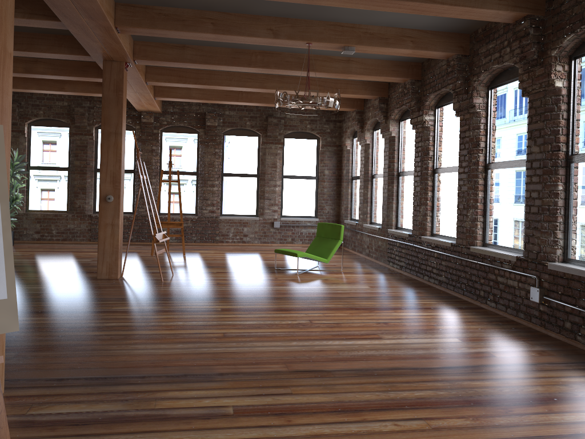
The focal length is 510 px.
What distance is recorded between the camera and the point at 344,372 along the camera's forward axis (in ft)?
12.0

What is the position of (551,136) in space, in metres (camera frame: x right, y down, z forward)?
(2.56, -0.59, 5.00)

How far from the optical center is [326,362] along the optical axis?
12.7 ft

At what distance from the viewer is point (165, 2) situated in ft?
18.7

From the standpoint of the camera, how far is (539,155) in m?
5.11

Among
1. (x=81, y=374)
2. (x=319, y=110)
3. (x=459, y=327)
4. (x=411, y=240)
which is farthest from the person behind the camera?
(x=411, y=240)

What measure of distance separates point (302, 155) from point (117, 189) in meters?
6.25

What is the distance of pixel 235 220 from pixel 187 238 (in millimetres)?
1204

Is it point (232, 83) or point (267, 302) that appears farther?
point (232, 83)

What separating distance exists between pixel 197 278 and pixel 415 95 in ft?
14.3

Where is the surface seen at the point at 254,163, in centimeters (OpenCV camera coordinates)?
(-94, -81, 1251)

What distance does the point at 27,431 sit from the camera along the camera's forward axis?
2.64m

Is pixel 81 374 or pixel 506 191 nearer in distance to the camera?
pixel 81 374

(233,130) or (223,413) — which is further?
(233,130)

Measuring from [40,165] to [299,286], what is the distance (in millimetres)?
7762

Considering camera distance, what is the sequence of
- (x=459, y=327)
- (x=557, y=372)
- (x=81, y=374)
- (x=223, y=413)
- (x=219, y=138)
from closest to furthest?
(x=223, y=413) → (x=81, y=374) → (x=557, y=372) → (x=459, y=327) → (x=219, y=138)

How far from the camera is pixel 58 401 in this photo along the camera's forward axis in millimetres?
3025

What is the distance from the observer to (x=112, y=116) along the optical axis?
23.4 feet

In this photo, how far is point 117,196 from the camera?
7161mm

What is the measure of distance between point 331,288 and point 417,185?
230 centimetres

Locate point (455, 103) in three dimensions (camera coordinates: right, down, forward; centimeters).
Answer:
(219, -124, 678)

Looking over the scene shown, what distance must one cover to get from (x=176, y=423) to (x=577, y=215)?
4.04 m

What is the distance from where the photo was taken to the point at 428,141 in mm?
7851
